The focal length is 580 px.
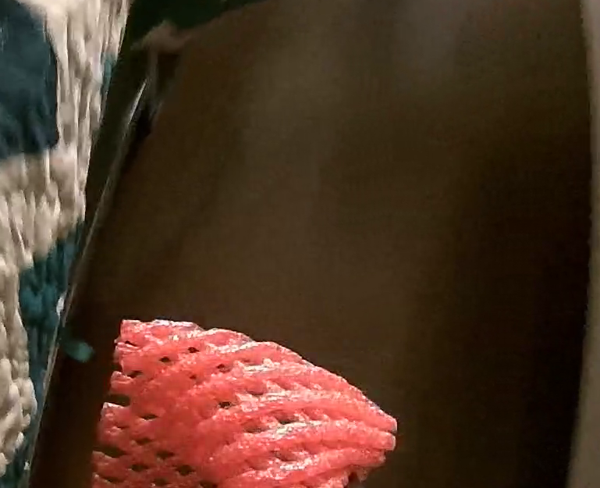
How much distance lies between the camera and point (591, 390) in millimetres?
474

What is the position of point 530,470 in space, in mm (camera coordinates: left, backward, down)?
(-286, -642, 267)

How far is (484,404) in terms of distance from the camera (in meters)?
0.656

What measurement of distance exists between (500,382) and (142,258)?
0.441 meters

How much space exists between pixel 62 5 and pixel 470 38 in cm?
68.6

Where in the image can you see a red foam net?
[242,443]

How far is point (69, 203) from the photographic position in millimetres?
335

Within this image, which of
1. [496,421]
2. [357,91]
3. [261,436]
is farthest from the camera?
[357,91]

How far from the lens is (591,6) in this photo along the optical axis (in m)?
0.631

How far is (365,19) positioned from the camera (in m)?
0.778

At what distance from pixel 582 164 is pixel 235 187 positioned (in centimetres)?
51.7

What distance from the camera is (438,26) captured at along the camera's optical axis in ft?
2.654

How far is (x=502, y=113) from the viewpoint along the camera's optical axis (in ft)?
2.592

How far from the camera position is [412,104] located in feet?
2.471

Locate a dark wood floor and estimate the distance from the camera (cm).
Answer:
[355,203], 68.9 cm

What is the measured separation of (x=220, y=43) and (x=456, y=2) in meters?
0.381

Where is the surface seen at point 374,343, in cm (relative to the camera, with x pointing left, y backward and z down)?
(-8.3, -64.5, 10.9)

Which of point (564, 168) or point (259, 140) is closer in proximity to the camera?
point (259, 140)

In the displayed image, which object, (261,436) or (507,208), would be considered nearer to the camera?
(261,436)
